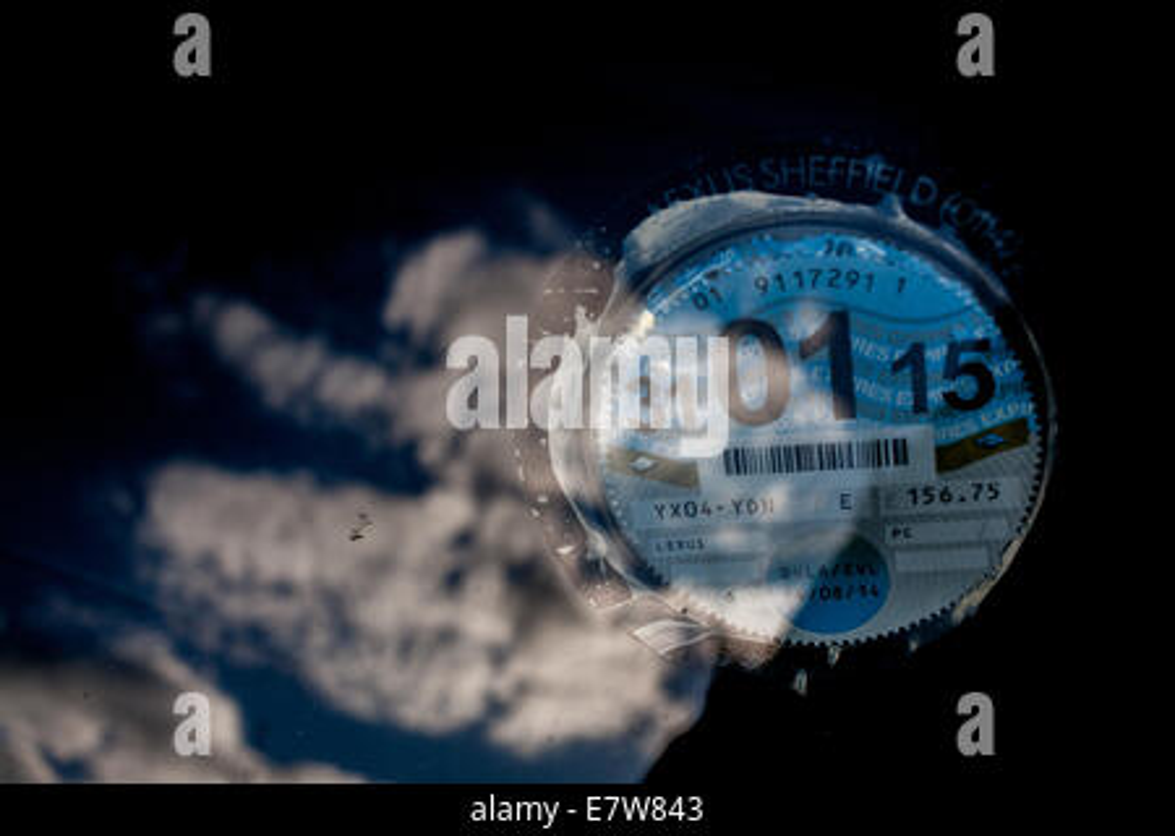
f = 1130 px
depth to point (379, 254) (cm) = 18.8
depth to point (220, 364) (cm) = 19.0
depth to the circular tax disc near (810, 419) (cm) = 17.9
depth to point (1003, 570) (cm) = 18.2
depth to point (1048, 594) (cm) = 18.3
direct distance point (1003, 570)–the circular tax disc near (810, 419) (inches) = 1.6
